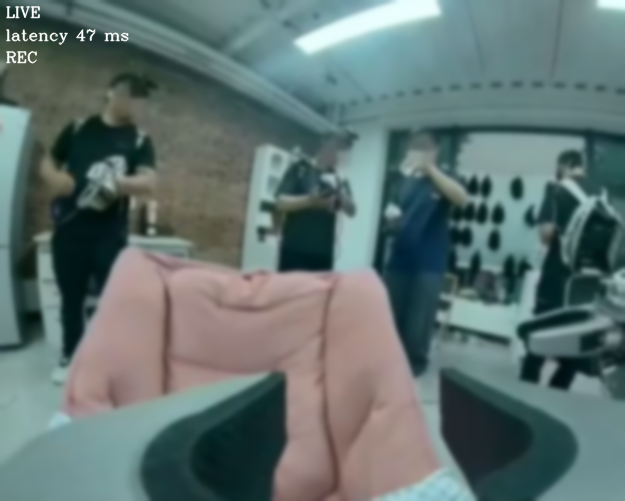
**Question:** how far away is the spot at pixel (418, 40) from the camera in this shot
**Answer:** 5.7 feet

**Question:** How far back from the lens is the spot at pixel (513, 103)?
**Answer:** 6.1 feet

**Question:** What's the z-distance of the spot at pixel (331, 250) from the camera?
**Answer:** 5.2 feet

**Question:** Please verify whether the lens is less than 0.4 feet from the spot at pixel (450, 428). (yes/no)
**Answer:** yes

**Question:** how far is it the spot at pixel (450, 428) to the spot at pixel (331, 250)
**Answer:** 5.0 feet

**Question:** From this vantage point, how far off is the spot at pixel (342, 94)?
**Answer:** 9.8 feet

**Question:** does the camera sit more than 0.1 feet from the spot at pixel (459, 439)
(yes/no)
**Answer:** yes

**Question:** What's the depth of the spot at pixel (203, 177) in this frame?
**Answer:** 8.4 feet

